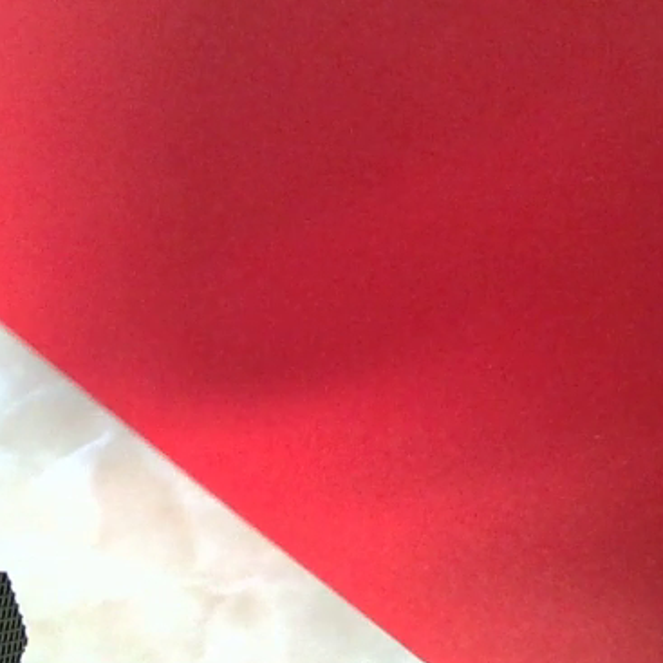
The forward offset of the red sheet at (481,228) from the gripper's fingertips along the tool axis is 0.02 metres.
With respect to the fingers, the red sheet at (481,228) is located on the right.
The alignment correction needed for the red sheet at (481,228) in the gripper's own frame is 0.02 metres to the right and 0.04 metres up.
